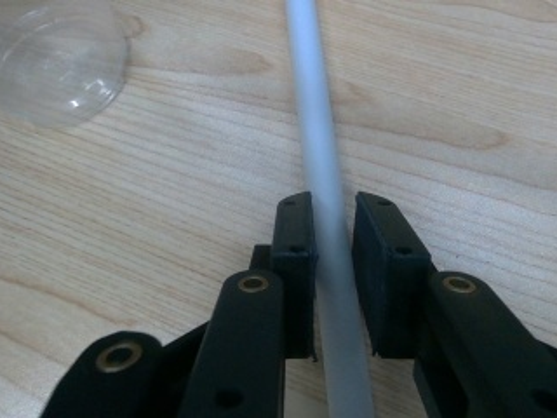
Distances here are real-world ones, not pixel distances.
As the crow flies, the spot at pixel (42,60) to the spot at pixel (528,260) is 0.173 meters.
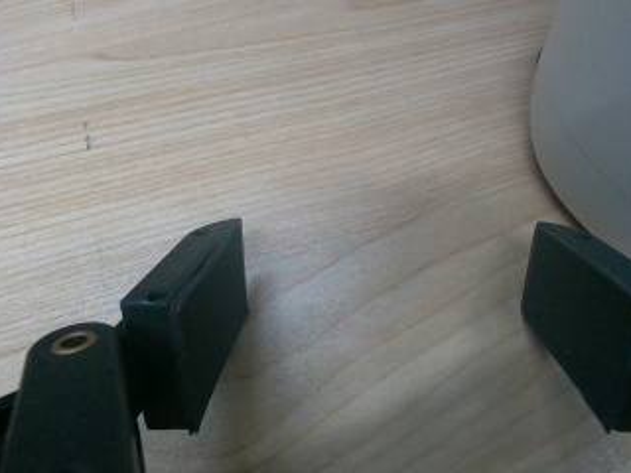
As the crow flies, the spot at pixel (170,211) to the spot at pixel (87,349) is 0.078 meters.
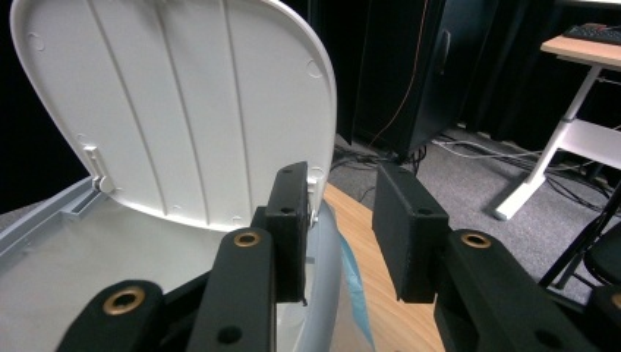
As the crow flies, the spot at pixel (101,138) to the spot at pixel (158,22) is 0.093 meters.
